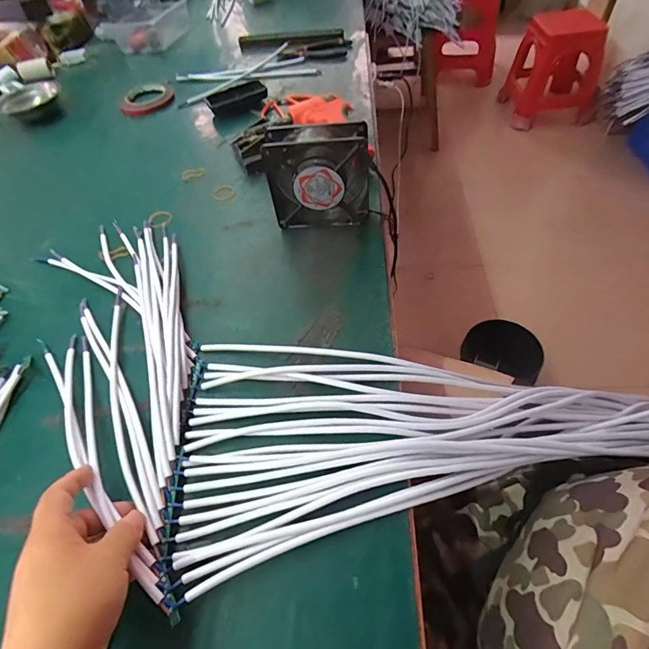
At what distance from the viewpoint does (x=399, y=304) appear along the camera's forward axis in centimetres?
178.3

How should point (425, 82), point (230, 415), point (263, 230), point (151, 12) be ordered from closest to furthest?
point (230, 415)
point (263, 230)
point (151, 12)
point (425, 82)

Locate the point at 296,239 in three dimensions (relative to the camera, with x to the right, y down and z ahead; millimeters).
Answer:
(-37, -112, 521)

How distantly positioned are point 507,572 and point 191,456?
29.2cm

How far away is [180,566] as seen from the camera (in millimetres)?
300

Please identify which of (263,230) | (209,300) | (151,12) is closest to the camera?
(209,300)

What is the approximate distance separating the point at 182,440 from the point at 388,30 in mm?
1826

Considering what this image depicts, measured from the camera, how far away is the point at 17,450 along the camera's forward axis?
15.13 inches

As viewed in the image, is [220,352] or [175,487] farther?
[220,352]

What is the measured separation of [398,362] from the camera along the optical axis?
1.296 ft

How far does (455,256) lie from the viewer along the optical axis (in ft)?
5.397

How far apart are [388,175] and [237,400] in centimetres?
92.5

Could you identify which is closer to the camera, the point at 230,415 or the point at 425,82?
the point at 230,415

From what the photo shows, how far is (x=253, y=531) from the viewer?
313mm

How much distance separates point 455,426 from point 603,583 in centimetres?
14.6

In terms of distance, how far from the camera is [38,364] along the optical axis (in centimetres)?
44.7

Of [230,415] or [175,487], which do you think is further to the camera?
[230,415]

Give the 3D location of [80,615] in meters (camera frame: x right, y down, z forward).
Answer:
(-0.137, 0.163, 0.221)

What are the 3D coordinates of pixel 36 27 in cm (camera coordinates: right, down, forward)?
(-69.3, -71.3, 94.7)

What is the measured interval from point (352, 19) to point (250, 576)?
48.57 inches

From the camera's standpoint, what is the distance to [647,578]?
0.237 metres

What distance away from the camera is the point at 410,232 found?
1664 millimetres

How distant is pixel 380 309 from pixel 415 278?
4.327 ft
